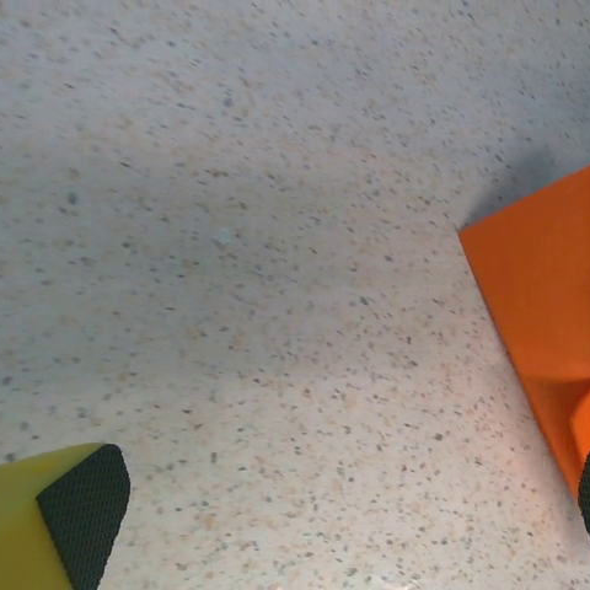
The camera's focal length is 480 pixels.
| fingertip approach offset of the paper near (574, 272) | 15 cm |
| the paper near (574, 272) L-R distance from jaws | 11 cm right |
